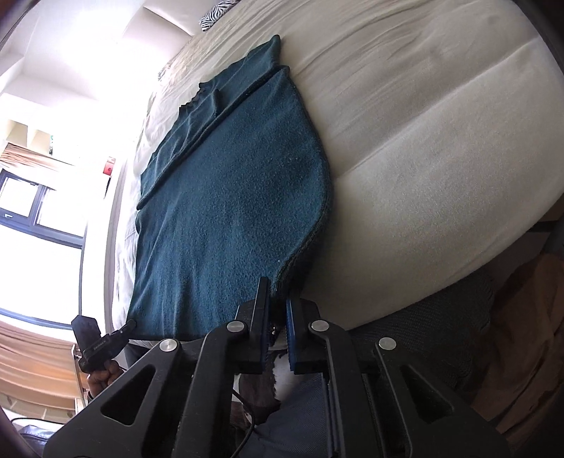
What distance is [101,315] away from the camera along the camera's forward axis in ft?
3.656

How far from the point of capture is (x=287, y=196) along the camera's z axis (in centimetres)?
20.1

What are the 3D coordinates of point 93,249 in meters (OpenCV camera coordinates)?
(-1.941, 0.218, 1.645)

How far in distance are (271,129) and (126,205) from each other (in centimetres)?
66.7

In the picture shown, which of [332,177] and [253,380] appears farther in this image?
[253,380]

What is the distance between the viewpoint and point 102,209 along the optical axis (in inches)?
66.93

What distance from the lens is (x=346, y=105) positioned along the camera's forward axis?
187 millimetres

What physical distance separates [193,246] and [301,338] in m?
0.245

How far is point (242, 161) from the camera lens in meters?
0.259

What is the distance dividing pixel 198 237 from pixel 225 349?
0.239 meters

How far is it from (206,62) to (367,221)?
0.726 meters

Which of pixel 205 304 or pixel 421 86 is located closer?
pixel 421 86

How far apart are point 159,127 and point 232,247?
0.644m

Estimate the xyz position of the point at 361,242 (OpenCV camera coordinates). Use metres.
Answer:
(0.054, 0.009, 0.143)

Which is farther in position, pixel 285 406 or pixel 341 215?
pixel 285 406

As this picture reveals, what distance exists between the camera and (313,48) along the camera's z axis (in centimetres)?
23.7

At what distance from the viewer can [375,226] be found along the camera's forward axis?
0.138 meters

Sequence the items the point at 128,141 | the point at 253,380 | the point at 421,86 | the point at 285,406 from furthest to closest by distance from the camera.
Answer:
the point at 128,141 > the point at 253,380 > the point at 285,406 > the point at 421,86

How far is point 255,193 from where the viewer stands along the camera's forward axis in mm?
228

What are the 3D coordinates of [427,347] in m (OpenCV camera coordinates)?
(0.090, 0.073, 0.100)

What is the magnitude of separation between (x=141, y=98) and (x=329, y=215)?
2.406 m

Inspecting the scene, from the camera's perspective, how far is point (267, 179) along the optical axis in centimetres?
22.2

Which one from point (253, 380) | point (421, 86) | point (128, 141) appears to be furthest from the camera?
point (128, 141)
